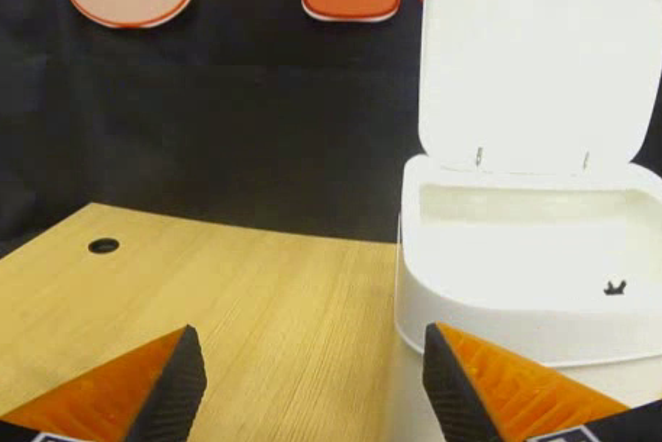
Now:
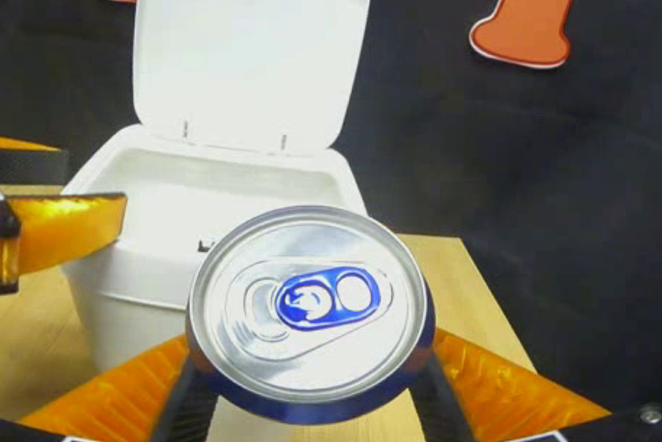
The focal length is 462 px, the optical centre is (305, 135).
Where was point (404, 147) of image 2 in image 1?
hidden
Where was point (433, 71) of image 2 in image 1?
hidden
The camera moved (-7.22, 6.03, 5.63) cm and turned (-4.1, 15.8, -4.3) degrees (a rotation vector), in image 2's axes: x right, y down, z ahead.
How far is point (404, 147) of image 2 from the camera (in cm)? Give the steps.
In image 1: hidden, so can't triangulate
Depth by eye ≈ 59.2 cm
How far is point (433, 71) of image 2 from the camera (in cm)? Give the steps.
In image 1: hidden, so can't triangulate
Depth by eye ≈ 53.7 cm
